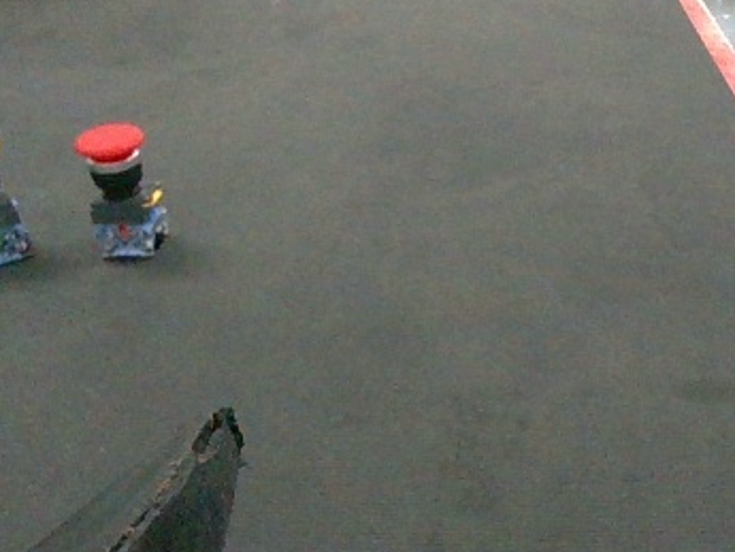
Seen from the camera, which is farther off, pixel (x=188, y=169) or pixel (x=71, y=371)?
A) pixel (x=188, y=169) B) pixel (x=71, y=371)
A
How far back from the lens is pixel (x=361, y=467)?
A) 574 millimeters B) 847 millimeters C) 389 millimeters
C
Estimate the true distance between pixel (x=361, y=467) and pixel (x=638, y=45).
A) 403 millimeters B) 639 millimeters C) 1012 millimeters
B
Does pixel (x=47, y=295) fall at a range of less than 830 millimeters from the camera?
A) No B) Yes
B
